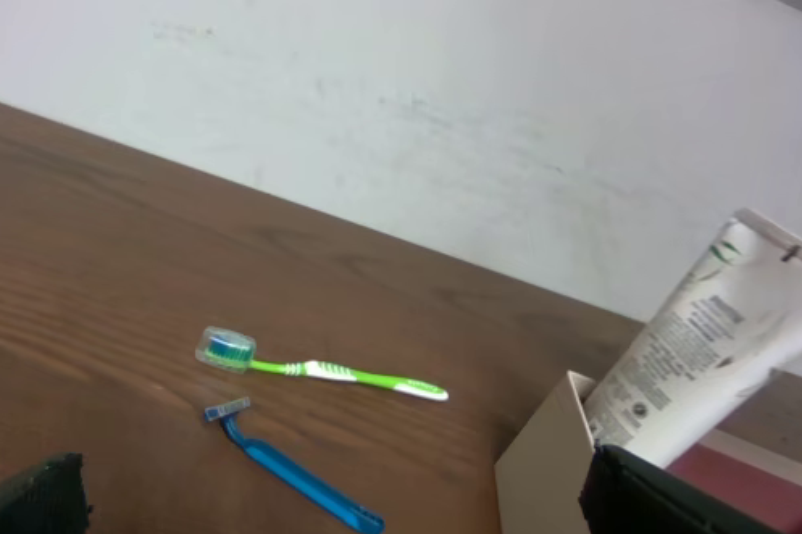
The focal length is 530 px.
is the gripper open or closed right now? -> it's wide open
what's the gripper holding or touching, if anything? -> it doesn't seem to be holding anything, though its right finger is right by the white tube in the box.
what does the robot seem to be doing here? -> it seems to be sorting toiletries on a wooden table, with one of them going into or out of a box.
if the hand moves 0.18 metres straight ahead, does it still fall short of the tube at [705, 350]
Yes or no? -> no
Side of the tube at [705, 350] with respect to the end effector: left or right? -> right
